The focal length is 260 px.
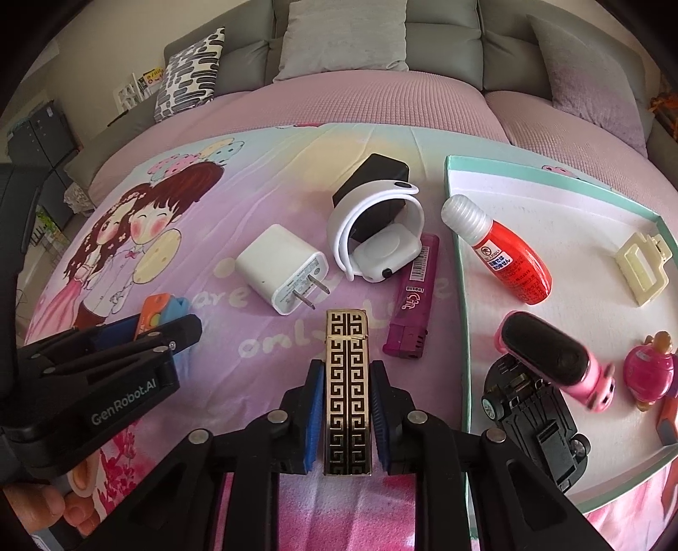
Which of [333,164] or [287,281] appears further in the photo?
[333,164]

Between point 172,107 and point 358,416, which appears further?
point 172,107

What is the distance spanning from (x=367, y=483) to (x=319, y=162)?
259 millimetres

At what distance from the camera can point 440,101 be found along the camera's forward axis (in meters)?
0.335

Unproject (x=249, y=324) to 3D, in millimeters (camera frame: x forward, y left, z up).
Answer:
(153, 58, -16)

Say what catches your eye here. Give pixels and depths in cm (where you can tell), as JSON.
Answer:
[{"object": "white smartwatch", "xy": [377, 237], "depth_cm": 15.5}, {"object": "black toy car", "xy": [534, 416], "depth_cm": 7.7}, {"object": "pink figurine", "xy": [651, 369]}, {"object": "black block", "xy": [373, 174], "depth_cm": 15.3}, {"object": "red bottle", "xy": [504, 250], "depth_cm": 10.9}, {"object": "white charger", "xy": [282, 267], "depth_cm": 14.1}]

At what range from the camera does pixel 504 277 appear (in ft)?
0.394

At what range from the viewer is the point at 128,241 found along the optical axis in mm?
231

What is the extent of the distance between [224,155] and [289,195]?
6.71 inches

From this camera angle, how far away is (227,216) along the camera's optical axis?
0.207 meters

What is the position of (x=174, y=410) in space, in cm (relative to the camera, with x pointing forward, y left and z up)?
(12.5, 10.4, -6.8)

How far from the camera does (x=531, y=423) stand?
76mm

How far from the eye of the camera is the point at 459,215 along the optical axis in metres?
0.113

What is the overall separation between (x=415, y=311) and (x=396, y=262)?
30 millimetres

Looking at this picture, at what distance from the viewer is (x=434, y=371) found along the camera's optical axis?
0.399 feet

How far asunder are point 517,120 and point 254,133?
0.485m

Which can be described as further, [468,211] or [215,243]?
[215,243]

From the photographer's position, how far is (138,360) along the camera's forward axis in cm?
7.5
